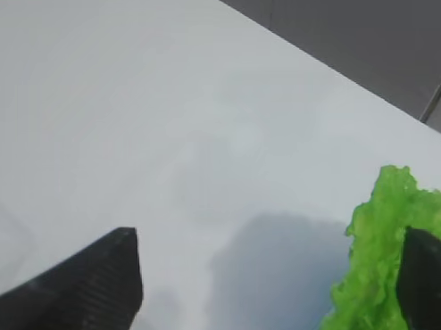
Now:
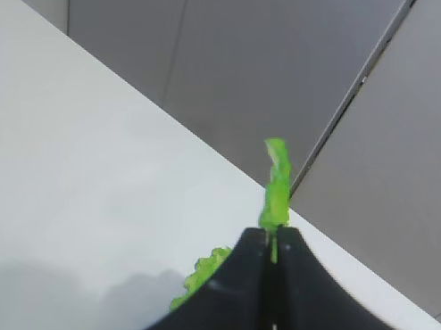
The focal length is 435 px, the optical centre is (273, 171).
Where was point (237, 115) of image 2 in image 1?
[351, 44]
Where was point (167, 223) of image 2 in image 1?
[295, 158]
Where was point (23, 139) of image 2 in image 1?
[136, 79]
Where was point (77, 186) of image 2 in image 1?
[195, 124]
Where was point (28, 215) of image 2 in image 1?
[149, 157]
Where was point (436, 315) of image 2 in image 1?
out of view
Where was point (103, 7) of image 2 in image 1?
out of view
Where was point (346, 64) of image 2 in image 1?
out of view
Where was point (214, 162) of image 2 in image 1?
[340, 87]
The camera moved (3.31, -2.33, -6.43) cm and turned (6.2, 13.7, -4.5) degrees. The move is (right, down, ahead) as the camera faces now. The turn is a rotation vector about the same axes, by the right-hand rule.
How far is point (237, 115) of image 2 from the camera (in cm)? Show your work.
Match in image 1: (351, 44)
Lens distortion: small
With the camera's turn undone = (351, 44) rotated by (-6.2, -13.7, 4.5) degrees = (253, 98)
Disparity in y = 98 - 115 = -17 px
Pixels from centre = 98 - 171 = -73 px
Depth = (focal length * move down - pixels from centre * move ahead) / disparity = (435 * (-2.33) - (-73) * (-6.43)) / (-17) = (-1013.55 - 469.39) / (-17) = -1482.94 / (-17) = 87.2 cm
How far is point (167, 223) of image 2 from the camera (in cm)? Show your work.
Match in image 1: (295, 158)
Lens distortion: small
With the camera's turn undone = (295, 158) rotated by (-6.2, -13.7, 4.5) degrees = (189, 203)
Disparity in x = 189 - 167 = 22 px
Pixels from centre = 189 - 273 = -84 px
Depth = (focal length * move right - pixels from centre * move ahead) / disparity = (435 * 3.31 - (-84) * (-6.43)) / 22 = (1439.85 - 540.12) / 22 = 899.73 / 22 = 40.9 cm
